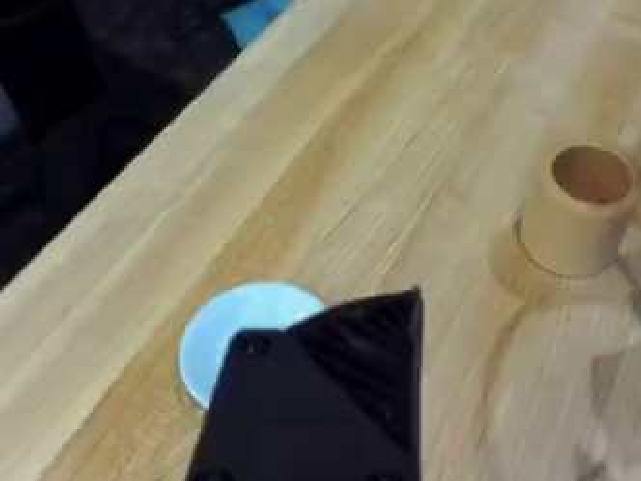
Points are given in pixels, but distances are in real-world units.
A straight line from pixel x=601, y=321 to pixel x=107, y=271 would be 10.9 inches long.
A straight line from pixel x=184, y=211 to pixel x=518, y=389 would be 8.7 inches long.
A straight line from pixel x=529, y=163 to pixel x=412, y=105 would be 3.7 inches long.
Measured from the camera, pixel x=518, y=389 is 13.9 inches away.
